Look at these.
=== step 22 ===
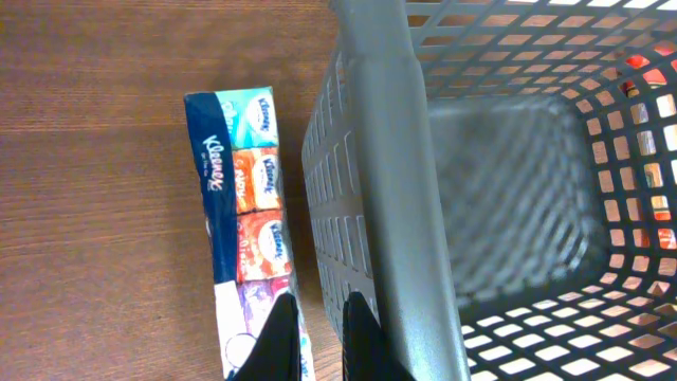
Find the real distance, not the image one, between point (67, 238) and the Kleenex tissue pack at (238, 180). about 16.0 cm
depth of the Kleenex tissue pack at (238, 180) about 27.8 cm
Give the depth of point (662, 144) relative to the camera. about 33.8 cm
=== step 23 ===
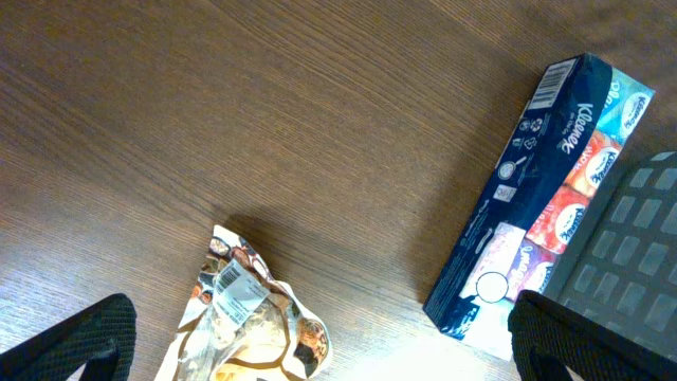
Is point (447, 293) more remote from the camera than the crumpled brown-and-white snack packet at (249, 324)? yes
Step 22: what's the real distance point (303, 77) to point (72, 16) about 21.7 cm
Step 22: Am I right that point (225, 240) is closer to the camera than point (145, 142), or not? yes
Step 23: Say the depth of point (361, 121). about 31.4 cm
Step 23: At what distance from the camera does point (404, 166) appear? about 32.5 cm
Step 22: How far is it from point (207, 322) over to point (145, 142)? about 17.6 cm
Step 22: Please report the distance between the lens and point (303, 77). about 36.9 cm
